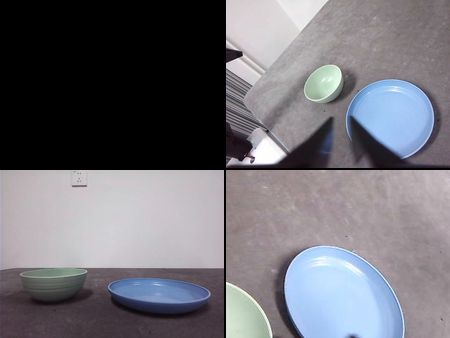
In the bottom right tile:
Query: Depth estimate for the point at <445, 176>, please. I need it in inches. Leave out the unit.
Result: 39.9
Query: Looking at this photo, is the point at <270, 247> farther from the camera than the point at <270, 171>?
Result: Nope
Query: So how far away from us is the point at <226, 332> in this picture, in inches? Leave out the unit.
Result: 15.0
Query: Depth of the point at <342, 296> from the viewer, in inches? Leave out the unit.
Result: 19.7
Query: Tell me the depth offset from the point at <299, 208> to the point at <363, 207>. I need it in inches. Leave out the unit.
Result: 4.1
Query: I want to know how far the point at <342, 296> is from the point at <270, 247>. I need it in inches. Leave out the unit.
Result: 5.2
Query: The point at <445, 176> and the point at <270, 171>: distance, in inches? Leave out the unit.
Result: 23.8
